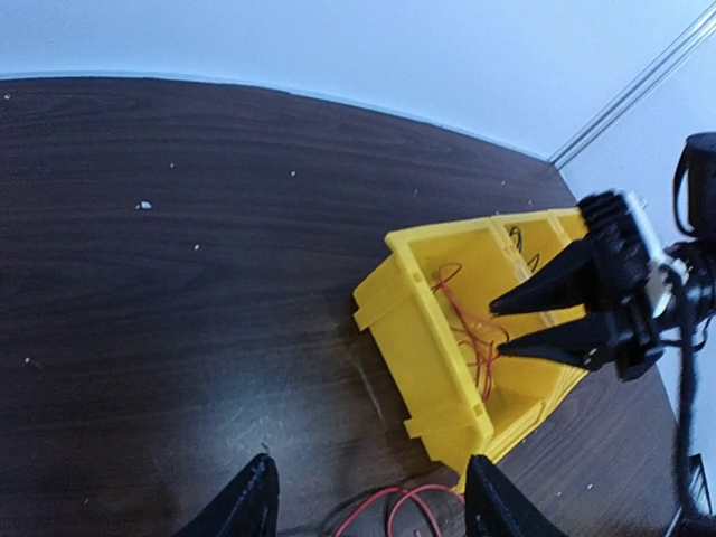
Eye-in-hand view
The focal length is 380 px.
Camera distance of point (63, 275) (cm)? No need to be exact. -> 19 centimeters
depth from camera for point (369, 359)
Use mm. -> 280 millimeters
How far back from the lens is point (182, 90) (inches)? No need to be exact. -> 13 inches
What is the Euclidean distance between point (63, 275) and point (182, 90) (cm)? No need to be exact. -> 23 centimeters
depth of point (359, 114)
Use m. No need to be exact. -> 0.44 meters
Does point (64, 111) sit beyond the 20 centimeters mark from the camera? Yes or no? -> yes
